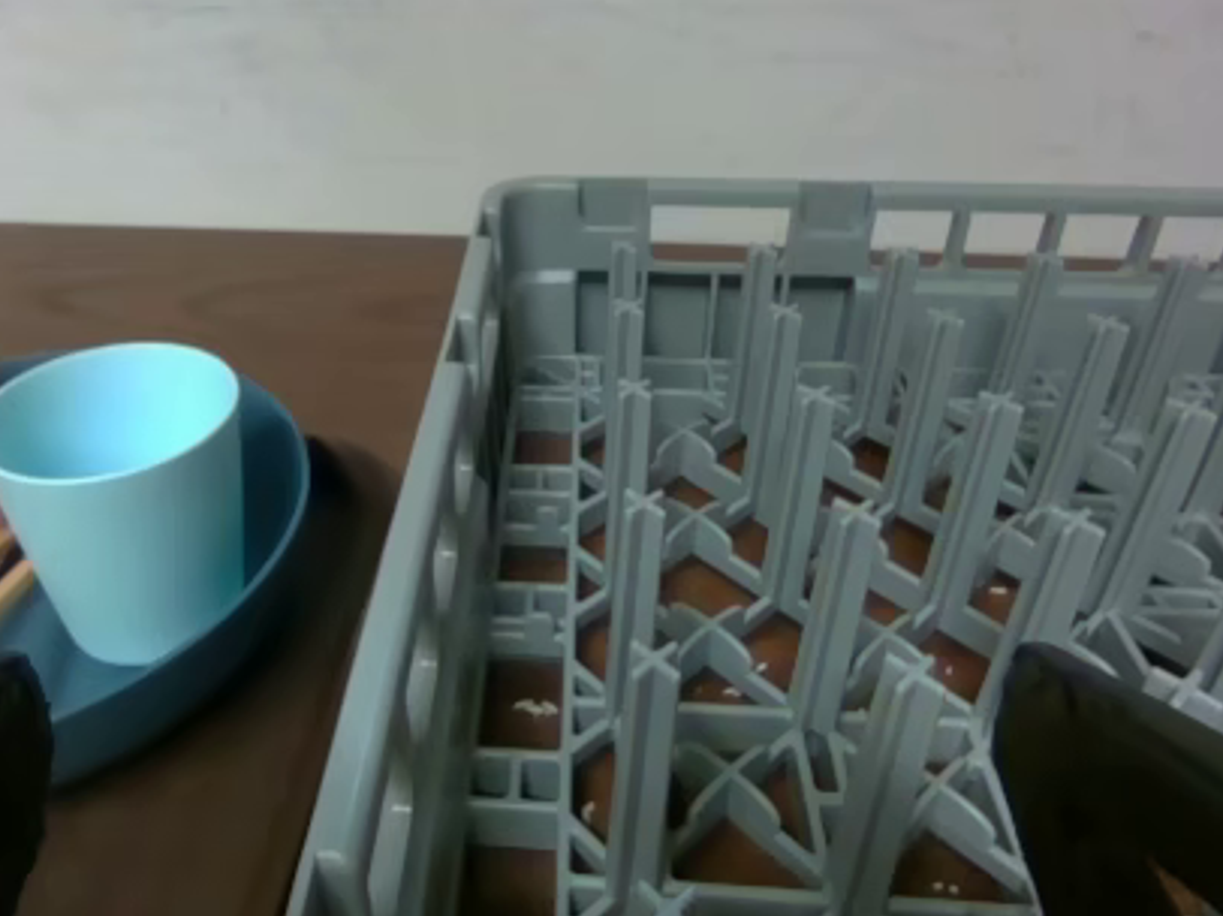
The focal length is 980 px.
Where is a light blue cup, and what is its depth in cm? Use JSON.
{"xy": [103, 438], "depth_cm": 31.6}
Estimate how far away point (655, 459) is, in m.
0.359
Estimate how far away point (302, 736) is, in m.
0.293
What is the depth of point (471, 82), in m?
0.572
